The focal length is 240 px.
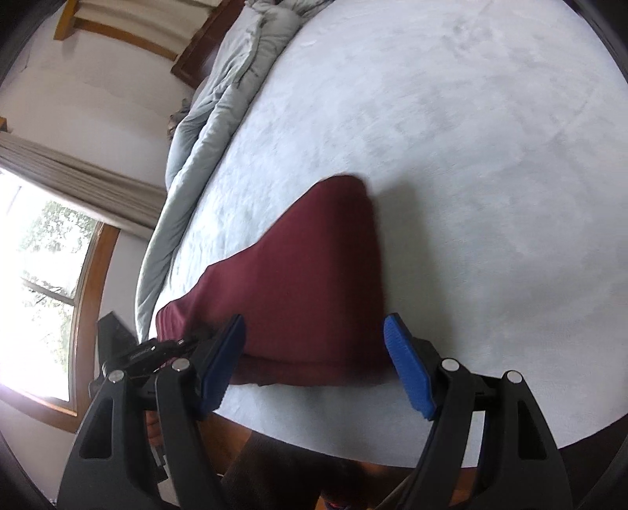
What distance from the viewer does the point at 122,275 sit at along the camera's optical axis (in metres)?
1.249

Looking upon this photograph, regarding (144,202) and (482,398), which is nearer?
(482,398)

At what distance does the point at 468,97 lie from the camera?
0.163 metres

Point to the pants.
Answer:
[306, 282]

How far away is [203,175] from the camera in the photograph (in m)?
0.862

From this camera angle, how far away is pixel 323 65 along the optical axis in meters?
0.464

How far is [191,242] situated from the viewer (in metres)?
0.762

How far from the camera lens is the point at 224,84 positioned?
2.772 ft

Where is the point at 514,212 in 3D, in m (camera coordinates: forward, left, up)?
(0.125, -0.143, 0.033)

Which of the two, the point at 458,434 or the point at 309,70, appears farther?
the point at 309,70

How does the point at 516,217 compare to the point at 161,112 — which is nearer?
the point at 516,217

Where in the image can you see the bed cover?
(471, 157)

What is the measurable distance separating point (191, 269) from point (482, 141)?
748 millimetres

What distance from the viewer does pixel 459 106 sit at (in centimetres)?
17.1

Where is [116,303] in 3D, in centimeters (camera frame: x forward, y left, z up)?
(118.6, 131.6, -30.1)

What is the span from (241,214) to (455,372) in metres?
0.510

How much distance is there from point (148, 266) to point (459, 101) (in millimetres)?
1092

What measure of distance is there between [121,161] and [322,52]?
67.62 inches

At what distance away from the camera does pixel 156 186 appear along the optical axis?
1.426m
